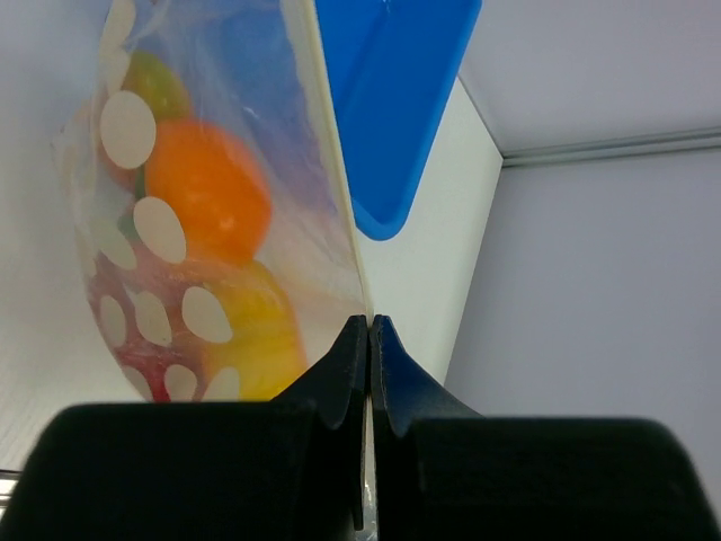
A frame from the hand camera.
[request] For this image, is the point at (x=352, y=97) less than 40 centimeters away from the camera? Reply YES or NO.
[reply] NO
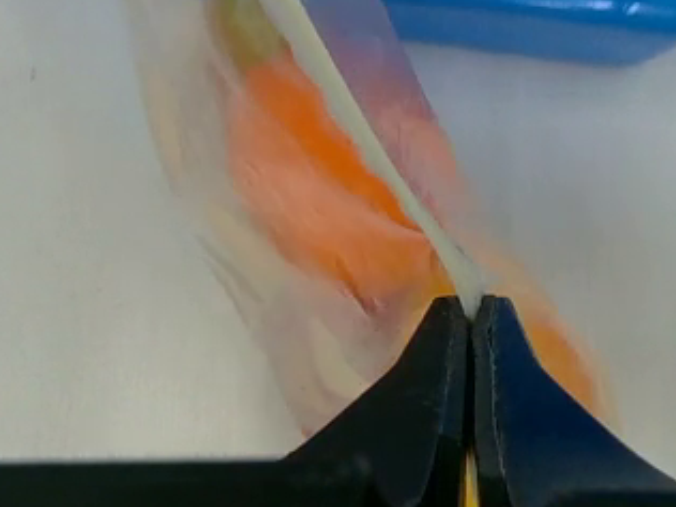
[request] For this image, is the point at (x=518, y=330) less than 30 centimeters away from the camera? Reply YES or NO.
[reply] YES
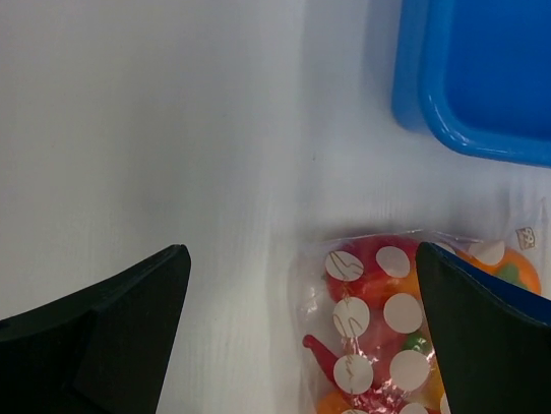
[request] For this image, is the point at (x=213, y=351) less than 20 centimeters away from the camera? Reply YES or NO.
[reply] NO
